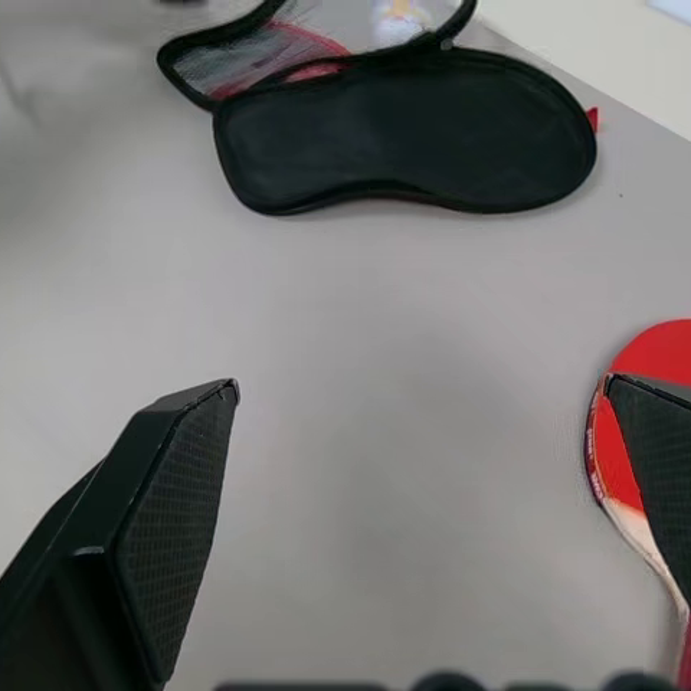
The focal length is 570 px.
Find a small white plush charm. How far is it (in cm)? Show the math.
Pixel: (400, 22)
Edges: (375, 23), (429, 23)
Span in pixels = 429 - 375 = 54 px
Actual span: about 4.2 cm
Depth = focal length * actual span / span in pixels = 570 * 4.2 / 54 = 44.3 cm
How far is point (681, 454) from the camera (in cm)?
8.1
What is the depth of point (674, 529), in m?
0.083
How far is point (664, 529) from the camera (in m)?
0.086
